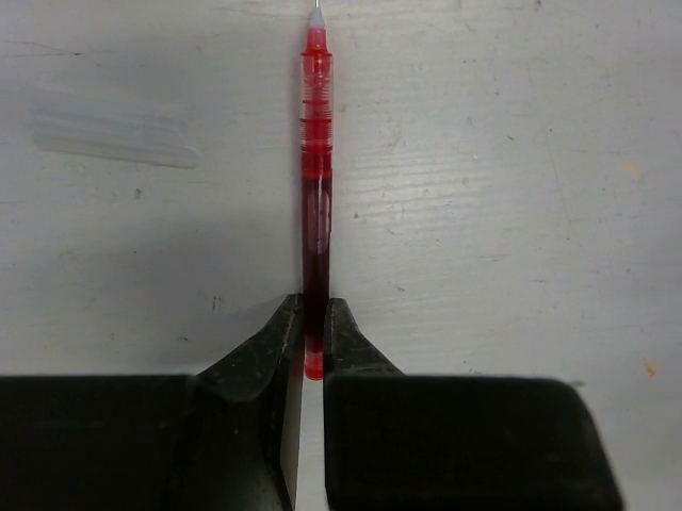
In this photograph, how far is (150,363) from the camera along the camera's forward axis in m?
0.154

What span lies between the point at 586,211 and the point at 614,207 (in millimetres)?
11

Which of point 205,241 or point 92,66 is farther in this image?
point 205,241

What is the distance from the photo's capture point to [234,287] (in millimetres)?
146

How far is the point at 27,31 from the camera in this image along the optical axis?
0.352 feet

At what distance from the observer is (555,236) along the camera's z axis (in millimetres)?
156

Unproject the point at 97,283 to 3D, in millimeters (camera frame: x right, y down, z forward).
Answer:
(-78, 8, 138)

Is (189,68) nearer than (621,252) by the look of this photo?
Yes

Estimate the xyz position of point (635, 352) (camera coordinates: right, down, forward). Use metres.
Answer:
(0.138, 0.043, 0.189)

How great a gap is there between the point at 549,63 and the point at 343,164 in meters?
0.071

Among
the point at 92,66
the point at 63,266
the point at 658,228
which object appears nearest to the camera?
the point at 92,66

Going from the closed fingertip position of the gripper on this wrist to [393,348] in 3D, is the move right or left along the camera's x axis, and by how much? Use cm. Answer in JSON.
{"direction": "right", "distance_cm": 3.0}

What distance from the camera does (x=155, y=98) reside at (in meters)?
0.118

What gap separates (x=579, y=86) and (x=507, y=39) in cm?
3.0

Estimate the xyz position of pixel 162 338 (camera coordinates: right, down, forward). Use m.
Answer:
(-0.062, 0.028, 0.150)

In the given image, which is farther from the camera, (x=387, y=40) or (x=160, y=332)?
(x=160, y=332)

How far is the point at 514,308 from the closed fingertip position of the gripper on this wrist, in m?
0.080

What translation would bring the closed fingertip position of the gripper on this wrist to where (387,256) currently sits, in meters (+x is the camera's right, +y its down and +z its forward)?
(0.025, -0.018, 0.000)

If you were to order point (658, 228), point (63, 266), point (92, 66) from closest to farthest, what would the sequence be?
point (92, 66), point (63, 266), point (658, 228)

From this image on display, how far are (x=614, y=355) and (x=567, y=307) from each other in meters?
0.041

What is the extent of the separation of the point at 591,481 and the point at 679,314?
20.4 centimetres

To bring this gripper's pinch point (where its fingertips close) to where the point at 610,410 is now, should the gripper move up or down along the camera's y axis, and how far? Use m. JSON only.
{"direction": "down", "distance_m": 0.057}

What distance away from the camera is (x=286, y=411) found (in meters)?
0.080

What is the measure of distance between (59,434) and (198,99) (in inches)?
4.24

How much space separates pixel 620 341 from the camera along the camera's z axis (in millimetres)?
184

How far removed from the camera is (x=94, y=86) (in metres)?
0.115

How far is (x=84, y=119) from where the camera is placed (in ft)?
0.385
